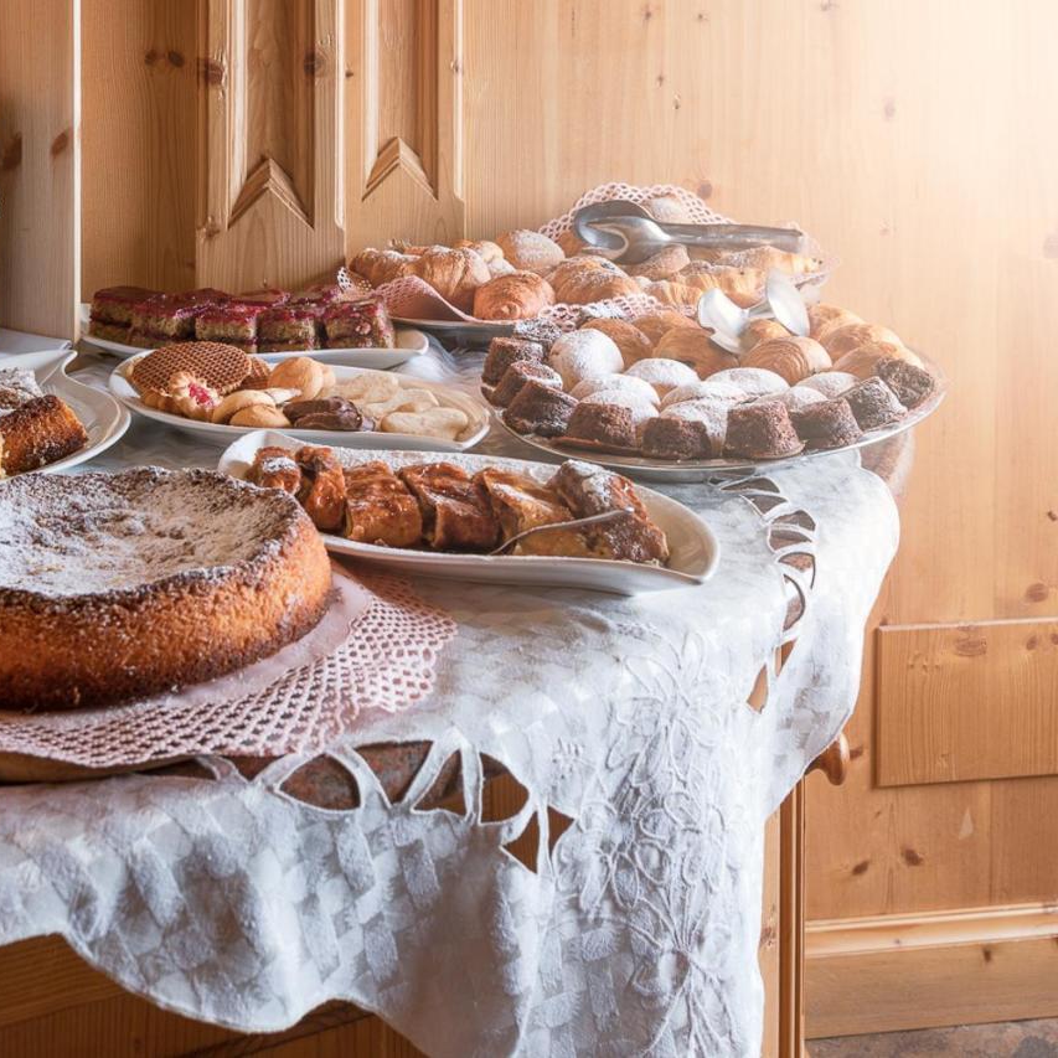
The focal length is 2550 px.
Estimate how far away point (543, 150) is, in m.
2.767
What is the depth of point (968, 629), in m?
2.919
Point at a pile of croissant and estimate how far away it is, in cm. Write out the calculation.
Position in the image: (574, 272)
Edge pixels: (355, 272), (819, 269)
Size in pixels = √((819 - 355)² + (272 - 269)²) = 464 px
True size ≈ 43.0 cm
Distance from the camera = focal length × true size / size in pixels = 2550 × 43.0 / 464 = 236.3 cm
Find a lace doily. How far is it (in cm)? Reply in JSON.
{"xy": [166, 723], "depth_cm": 132.5}
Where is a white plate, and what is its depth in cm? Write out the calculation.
Position in the image: (519, 569)
Edge pixels: (223, 469), (713, 569)
Size in pixels = √((713 - 223)² + (569 - 469)²) = 500 px
True size ≈ 30.1 cm
Distance from the camera = focal length × true size / size in pixels = 2550 × 30.1 / 500 = 153.5 cm
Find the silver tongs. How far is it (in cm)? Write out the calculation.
Position in the image: (656, 236)
Edge pixels: (574, 227), (803, 241)
Size in pixels = √((803 - 574)² + (241 - 227)²) = 229 px
True size ≈ 22.8 cm
Distance from the camera = focal length × true size / size in pixels = 2550 × 22.8 / 229 = 253.9 cm
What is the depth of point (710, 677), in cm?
147.5
